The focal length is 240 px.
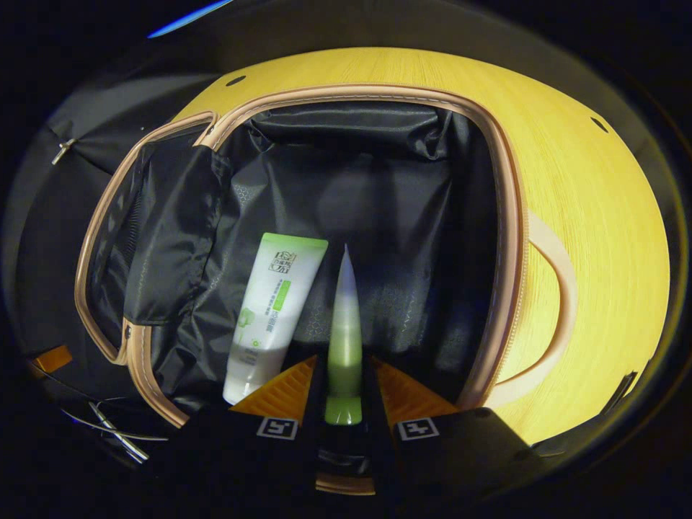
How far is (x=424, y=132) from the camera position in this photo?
0.501 ft

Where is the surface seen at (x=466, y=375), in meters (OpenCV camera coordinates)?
(0.061, 0.065, 0.090)

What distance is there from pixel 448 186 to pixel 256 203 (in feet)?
0.535

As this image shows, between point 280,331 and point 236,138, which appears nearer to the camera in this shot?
point 280,331

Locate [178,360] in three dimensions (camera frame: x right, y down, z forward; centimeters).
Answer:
(-14.4, 9.8, 14.1)

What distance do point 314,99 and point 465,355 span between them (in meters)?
0.239

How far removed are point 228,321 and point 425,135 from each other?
0.234 m

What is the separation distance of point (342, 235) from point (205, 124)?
23.4cm

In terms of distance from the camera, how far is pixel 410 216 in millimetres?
162

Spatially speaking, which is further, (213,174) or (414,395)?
(213,174)

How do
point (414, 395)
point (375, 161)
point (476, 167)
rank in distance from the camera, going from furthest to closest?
point (375, 161), point (476, 167), point (414, 395)

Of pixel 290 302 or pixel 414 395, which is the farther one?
pixel 290 302

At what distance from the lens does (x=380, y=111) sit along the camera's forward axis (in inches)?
5.89

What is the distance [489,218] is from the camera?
10.8 centimetres

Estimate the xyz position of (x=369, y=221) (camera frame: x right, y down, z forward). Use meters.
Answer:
(0.018, -0.032, 0.170)

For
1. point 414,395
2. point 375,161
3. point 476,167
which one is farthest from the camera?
point 375,161

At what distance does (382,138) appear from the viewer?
16.5cm

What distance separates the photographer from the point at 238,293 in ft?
0.557

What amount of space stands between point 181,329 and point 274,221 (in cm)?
13.7

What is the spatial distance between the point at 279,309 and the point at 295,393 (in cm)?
6.8

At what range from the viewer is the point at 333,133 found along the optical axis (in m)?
0.174

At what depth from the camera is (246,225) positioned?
0.186 meters

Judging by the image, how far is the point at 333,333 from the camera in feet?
0.432
